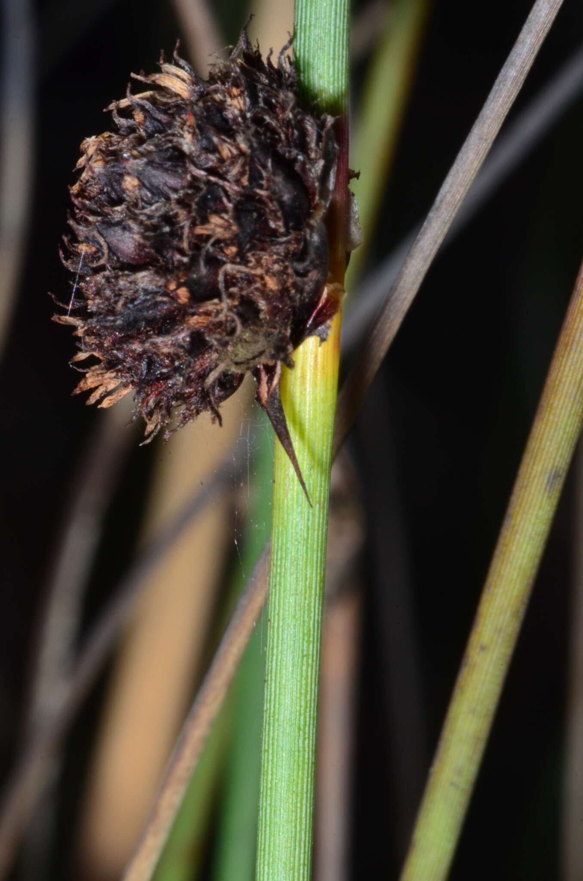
longest dimension the black seed capsule at (x=200, y=238)
Report lengths in cm. Answer: 1.3
I want to know how far the black seed capsule at (x=200, y=238) is from the camera. Report lengths in cm. Answer: 3.7
Grasp planning: width of the black seed capsule at (x=200, y=238) (cm)? Answer: 0.8
